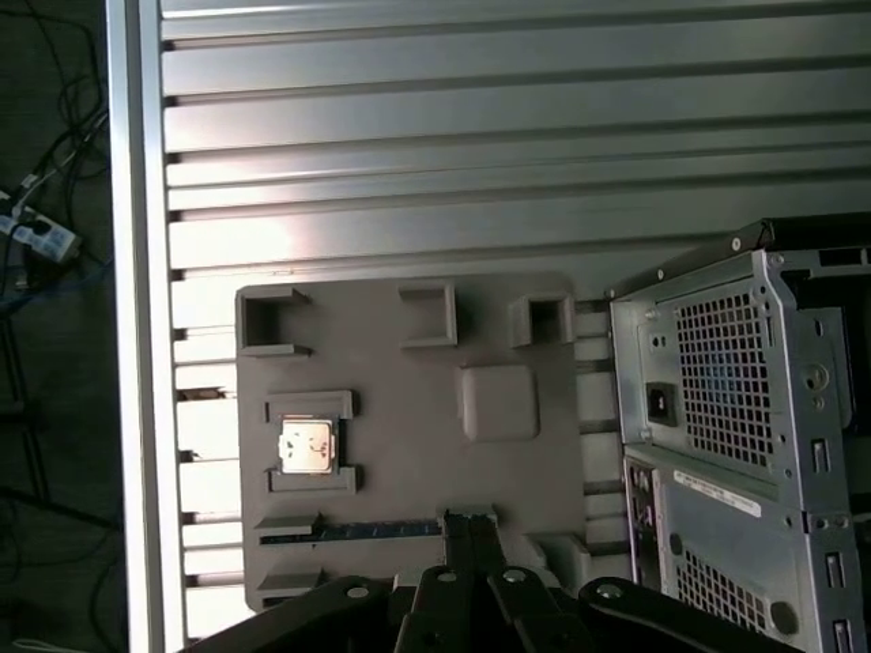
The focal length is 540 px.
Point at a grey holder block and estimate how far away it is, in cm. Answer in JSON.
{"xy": [542, 316], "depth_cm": 34.0}
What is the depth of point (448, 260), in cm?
35.9
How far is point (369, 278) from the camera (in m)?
0.358
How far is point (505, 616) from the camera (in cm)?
9.6
